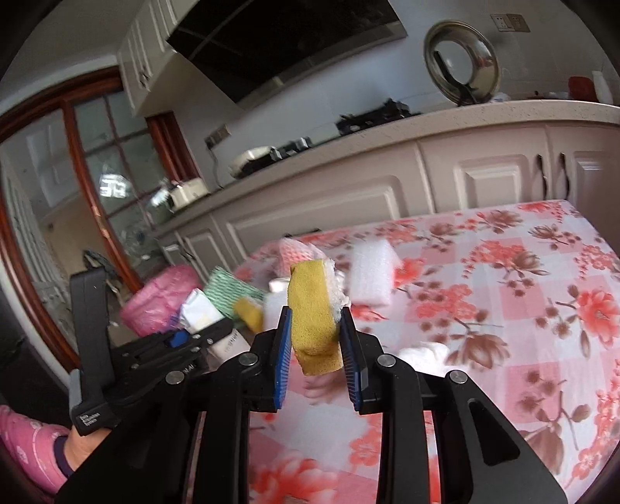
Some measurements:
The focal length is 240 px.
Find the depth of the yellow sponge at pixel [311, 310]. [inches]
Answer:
4.9
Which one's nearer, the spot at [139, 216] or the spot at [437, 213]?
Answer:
spot at [437, 213]
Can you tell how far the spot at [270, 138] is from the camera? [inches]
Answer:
46.9
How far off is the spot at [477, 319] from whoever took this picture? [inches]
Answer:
7.8
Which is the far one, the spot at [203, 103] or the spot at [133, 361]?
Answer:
spot at [203, 103]
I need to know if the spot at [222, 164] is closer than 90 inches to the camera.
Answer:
Yes
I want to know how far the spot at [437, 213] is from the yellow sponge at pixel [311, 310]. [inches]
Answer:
16.8
